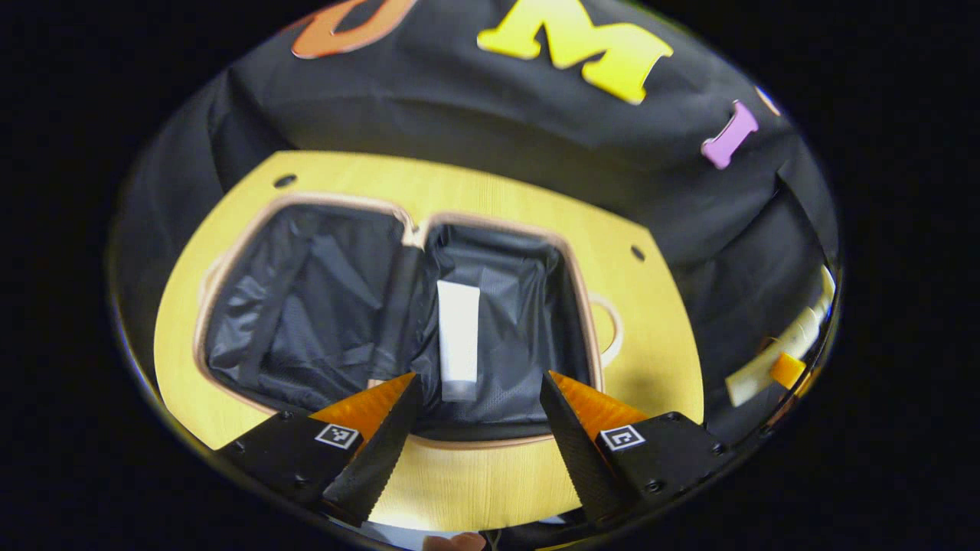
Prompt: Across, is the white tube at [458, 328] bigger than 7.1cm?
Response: no

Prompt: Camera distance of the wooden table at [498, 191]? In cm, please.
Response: 47.7

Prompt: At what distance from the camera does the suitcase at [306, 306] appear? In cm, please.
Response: 19.8

